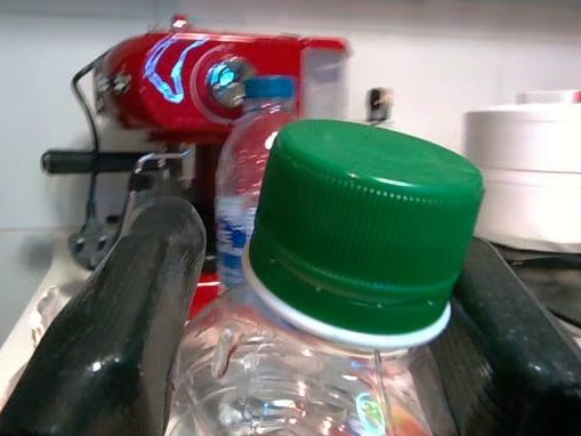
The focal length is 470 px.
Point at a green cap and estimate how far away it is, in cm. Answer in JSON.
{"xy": [368, 209], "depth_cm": 5.7}
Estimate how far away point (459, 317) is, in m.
0.07
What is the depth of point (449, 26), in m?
0.78
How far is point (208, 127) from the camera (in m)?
0.45
